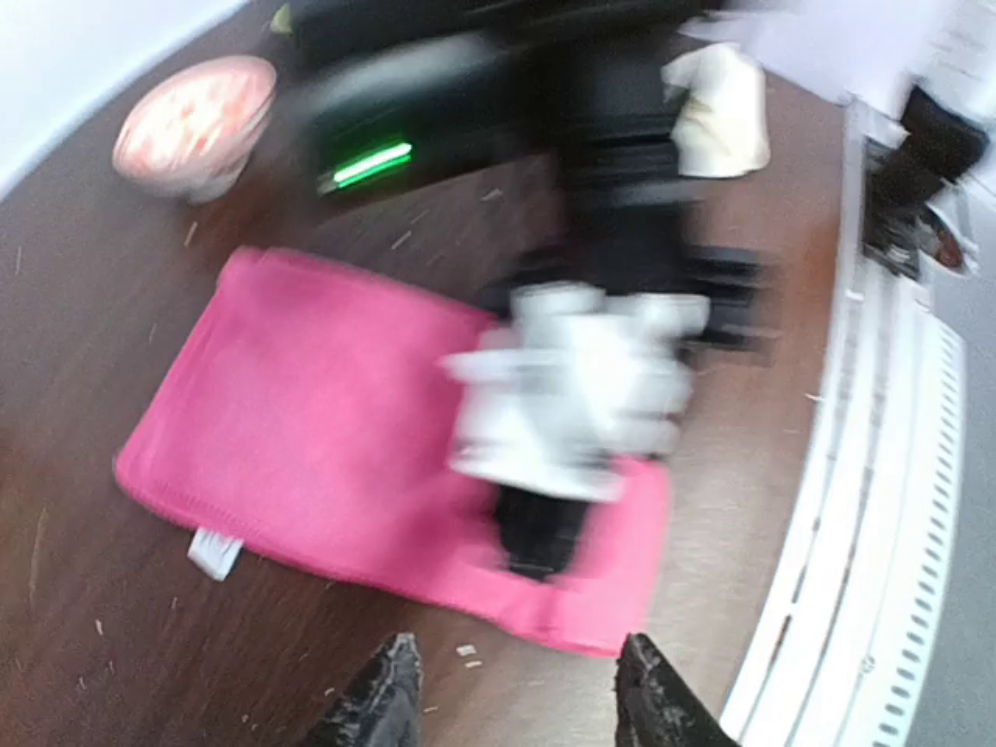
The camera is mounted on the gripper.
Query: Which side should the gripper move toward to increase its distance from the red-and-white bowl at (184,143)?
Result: right
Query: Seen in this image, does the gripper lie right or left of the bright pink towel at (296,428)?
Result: right
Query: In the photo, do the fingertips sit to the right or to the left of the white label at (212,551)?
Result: right
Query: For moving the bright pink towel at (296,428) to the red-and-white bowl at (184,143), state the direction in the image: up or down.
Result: up
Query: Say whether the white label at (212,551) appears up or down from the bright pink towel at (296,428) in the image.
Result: down
